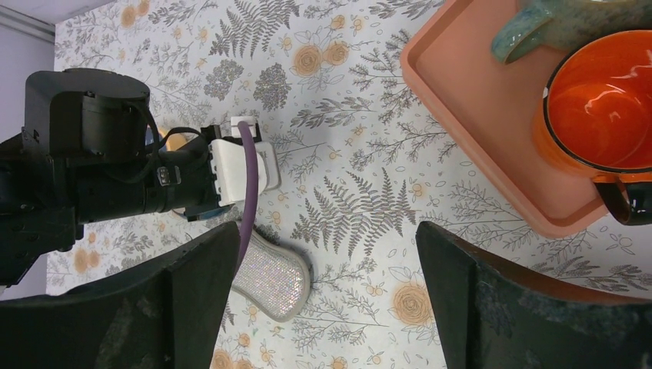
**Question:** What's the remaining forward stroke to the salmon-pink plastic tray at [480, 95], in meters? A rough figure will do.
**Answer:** ~0.19 m

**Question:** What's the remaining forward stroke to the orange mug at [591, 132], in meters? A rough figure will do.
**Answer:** ~0.13 m

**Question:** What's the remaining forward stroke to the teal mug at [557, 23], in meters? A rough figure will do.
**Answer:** ~0.16 m

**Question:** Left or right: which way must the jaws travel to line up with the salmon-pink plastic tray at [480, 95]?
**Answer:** right

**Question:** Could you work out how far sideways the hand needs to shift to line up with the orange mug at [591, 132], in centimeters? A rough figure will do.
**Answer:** right 22 cm

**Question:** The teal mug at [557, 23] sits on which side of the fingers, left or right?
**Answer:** right

